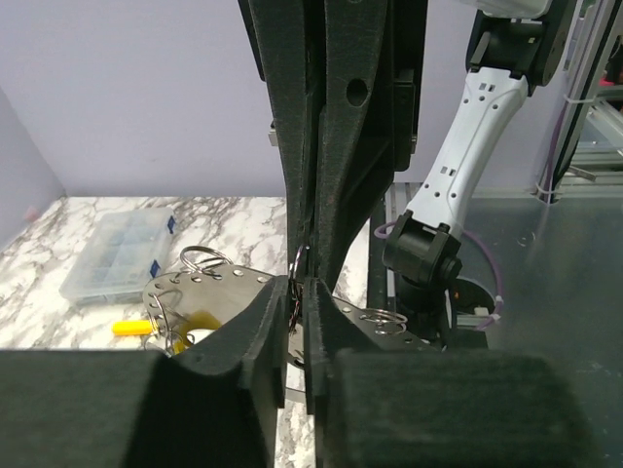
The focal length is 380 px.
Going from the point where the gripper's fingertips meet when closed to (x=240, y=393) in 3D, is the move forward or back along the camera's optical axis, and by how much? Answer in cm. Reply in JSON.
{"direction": "back", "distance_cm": 8.6}

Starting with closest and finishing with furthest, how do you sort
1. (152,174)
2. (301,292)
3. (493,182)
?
(301,292) → (493,182) → (152,174)

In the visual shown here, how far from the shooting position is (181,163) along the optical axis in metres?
0.808

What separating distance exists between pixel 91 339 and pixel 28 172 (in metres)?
0.478

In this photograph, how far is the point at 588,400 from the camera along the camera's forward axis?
1.396 ft

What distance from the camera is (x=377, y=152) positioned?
0.174 meters

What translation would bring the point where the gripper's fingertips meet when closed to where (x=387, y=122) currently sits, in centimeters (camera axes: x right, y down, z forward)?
(3.9, -7.1, 2.1)

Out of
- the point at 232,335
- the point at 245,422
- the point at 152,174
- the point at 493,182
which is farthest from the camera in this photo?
the point at 152,174

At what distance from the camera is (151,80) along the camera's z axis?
70.0cm

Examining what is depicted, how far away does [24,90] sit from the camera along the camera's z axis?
742mm

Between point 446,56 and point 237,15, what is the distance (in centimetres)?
34.7

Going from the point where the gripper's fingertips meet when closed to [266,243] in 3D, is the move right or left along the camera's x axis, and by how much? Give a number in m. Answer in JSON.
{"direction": "left", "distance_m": 0.080}

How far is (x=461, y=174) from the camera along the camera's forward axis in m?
0.437

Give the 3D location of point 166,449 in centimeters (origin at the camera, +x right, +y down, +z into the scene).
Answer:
(-1.6, 2.3, 4.2)

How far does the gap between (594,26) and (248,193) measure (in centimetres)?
64.9

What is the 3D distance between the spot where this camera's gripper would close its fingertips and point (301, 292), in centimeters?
0.3

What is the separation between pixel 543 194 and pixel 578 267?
0.598ft

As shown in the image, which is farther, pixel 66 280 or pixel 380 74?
pixel 66 280

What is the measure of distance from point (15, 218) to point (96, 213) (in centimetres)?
15.6

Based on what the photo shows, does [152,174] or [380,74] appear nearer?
[380,74]

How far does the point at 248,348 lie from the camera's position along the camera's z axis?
0.269ft

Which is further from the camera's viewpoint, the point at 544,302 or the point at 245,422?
the point at 544,302

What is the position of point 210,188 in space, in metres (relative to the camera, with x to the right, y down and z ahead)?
(-0.230, -0.110, 0.842)

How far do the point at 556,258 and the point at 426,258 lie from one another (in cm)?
29.5

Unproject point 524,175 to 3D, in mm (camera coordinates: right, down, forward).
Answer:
(399, -119, 721)

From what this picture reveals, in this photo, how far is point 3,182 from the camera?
75.0 cm

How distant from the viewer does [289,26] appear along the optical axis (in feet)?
0.448
